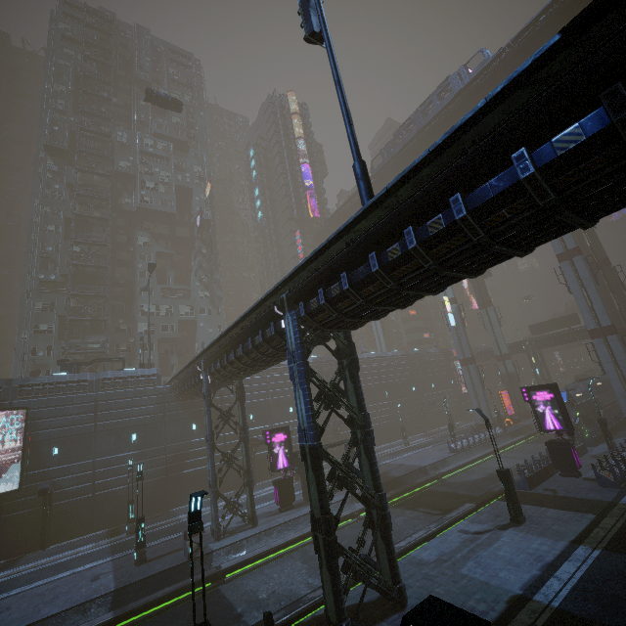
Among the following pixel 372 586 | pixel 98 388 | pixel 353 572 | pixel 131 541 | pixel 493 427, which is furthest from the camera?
pixel 493 427

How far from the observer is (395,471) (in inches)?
1184

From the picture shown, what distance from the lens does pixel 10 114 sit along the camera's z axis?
7962 centimetres

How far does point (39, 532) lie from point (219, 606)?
68.6ft

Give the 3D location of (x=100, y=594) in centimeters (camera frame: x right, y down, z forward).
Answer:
(-1088, 1438, 1600)

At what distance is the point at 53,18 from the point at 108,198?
142 ft

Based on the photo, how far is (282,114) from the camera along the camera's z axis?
74.2 metres

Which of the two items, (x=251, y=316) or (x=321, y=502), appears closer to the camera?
(x=321, y=502)

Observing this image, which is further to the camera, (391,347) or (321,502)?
(391,347)

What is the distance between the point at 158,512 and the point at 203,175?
2112 inches

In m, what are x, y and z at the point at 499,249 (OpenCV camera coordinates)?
(4.32, -1.46, 7.25)

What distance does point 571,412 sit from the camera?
30250 millimetres

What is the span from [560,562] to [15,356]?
56.6 m

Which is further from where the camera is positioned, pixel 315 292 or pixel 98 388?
pixel 98 388

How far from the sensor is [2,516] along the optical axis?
24.6 meters

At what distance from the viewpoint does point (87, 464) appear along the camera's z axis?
28.3m

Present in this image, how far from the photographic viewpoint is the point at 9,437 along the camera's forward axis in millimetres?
26203

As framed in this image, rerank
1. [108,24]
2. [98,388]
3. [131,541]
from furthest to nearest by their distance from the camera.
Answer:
[108,24], [98,388], [131,541]

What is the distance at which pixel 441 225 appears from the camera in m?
7.23

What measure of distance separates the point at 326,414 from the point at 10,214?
82.2 m

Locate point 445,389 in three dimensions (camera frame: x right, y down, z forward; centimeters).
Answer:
(2515, 1457, 5941)

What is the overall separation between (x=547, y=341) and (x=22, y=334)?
3094 inches

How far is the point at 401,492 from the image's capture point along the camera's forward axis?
25.4 m
